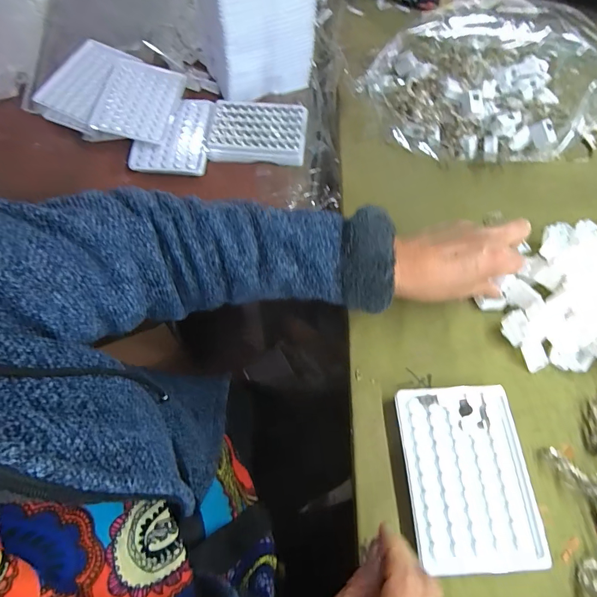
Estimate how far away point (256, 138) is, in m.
0.51
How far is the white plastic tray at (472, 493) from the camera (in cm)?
30.8
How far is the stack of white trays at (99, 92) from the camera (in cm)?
53.2
